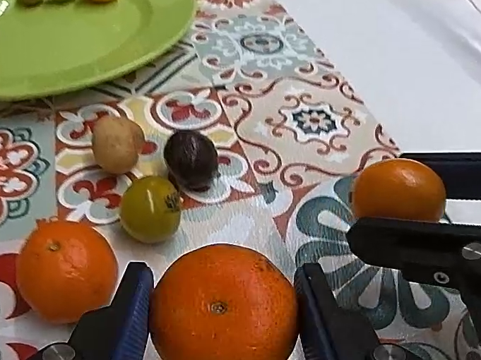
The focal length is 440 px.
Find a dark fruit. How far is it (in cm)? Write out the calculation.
Position in the image: (191, 153)
Opposite edges: (191, 130), (191, 188)
Apparent span = 188 - 130 = 58 px
Actual span ≈ 2.7 cm
Depth = focal length × actual span / apparent span = 440 × 2.7 / 58 = 20.5 cm
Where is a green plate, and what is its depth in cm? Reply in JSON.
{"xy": [49, 48], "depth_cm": 29.1}
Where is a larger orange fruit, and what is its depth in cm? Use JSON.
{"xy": [222, 306], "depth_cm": 10.3}
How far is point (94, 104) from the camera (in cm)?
25.6
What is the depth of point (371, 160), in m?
0.235
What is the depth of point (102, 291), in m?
0.152
